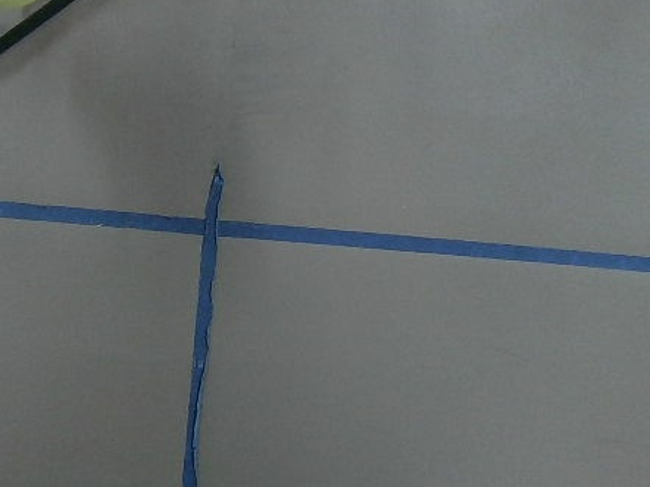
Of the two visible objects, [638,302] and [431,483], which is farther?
[638,302]

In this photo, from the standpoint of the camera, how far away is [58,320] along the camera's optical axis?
1.293ft

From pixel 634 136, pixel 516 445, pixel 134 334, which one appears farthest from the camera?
pixel 634 136

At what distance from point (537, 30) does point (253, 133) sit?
204 millimetres

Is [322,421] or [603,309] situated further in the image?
[603,309]

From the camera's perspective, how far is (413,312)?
0.430m

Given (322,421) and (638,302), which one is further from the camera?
(638,302)

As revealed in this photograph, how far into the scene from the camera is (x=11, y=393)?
15.11 inches

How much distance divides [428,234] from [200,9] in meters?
0.203

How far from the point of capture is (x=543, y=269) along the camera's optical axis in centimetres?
44.8

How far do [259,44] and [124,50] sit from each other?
85 millimetres

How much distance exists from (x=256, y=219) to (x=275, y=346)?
3.10 inches

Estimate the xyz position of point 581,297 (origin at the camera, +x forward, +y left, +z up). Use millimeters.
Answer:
(449, -164, -35)

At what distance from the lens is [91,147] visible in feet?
1.351

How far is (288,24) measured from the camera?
17.47 inches

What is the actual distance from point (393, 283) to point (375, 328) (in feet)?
0.101

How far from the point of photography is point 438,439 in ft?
1.382

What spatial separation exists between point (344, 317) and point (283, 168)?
0.100 m

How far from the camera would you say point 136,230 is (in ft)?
1.342

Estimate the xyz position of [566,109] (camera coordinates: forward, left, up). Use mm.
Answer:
(467, -159, 88)

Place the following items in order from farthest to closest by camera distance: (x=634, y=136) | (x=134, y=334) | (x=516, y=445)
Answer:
1. (x=634, y=136)
2. (x=516, y=445)
3. (x=134, y=334)

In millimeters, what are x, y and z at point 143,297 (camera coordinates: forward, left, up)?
(404, 109, -33)

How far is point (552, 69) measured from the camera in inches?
18.47
